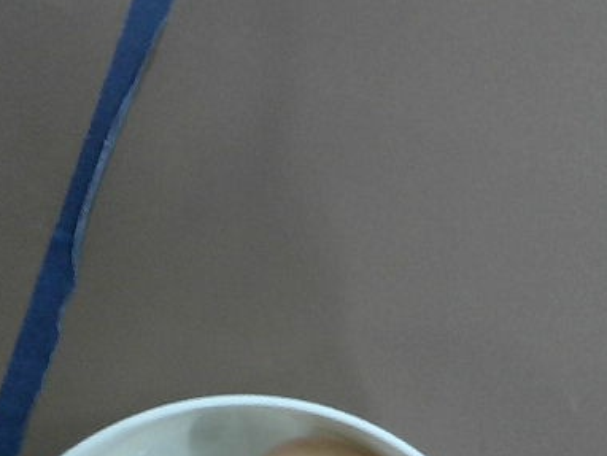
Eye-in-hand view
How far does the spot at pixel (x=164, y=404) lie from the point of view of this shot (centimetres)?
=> 19.2cm
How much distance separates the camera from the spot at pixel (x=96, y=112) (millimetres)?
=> 191mm
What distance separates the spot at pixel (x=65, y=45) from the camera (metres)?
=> 0.190m
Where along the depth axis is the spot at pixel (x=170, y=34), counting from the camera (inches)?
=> 7.6in
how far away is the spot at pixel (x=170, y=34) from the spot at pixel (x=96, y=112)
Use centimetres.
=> 2.8cm
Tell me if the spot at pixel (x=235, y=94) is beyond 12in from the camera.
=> No
